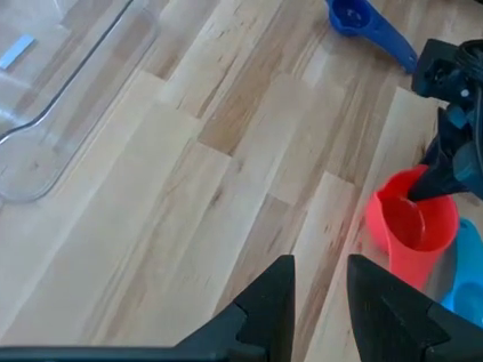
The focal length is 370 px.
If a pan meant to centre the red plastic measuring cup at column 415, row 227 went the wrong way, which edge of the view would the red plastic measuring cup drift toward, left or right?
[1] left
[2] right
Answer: 2
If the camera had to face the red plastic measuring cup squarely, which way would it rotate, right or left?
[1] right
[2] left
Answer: 1
